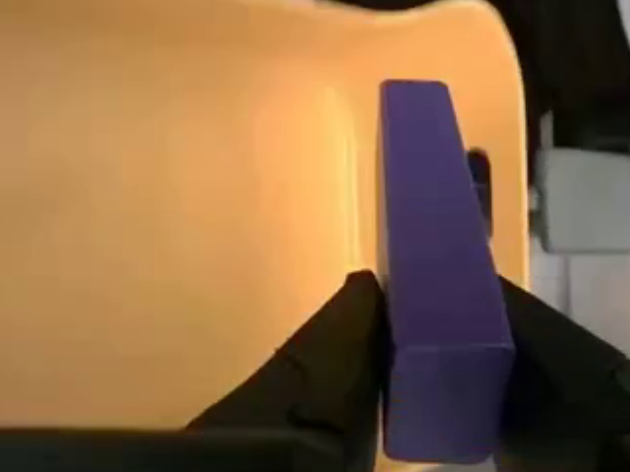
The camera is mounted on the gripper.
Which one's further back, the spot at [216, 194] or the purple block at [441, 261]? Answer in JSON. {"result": "spot at [216, 194]"}
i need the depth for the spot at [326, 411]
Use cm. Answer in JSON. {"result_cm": 6}
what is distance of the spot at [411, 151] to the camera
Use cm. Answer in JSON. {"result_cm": 11}
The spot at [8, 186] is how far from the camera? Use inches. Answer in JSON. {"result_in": 7}
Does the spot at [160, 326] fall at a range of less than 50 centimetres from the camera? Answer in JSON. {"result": true}
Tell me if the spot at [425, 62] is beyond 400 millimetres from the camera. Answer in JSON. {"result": false}
